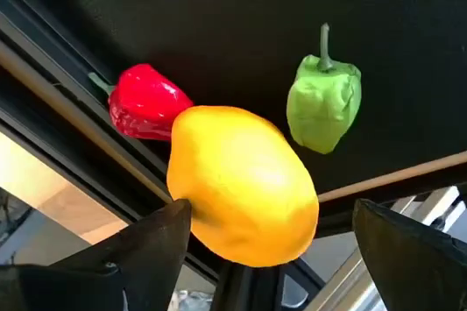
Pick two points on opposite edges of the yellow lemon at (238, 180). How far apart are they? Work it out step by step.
True span ≈ 7.5 cm
Opposite edges: (195, 106), (285, 262)
Span in the image = √((285 − 195)² + (262 − 106)²) = 180 px
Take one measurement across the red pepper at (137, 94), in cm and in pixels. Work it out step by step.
True span ≈ 3.2 cm
Opposite edges: (115, 125), (156, 71)
Span in the image = √((156 − 115)² + (125 − 71)²) = 68 px
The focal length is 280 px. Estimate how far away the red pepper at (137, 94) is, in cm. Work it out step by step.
Distance from the camera = focal length × true span / span in the image = 280 × 3.2 / 68 = 13.2 cm
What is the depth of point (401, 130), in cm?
12.9
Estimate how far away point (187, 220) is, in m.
0.100
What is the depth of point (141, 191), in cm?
19.4
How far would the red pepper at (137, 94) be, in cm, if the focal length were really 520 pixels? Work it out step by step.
Distance from the camera = focal length × true span / span in the image = 520 × 3.2 / 68 = 24.5 cm
